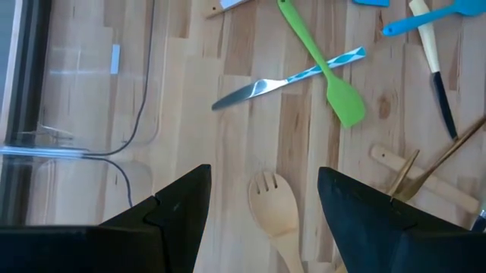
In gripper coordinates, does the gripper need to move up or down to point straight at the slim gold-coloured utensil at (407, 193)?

down

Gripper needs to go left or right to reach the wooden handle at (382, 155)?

right

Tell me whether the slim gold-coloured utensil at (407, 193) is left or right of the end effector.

right

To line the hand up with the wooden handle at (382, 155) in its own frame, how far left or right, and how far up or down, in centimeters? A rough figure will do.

18 cm right / 8 cm down

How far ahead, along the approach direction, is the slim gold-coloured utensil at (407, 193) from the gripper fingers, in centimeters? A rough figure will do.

20 cm

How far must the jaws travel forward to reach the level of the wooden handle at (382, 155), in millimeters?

221 mm

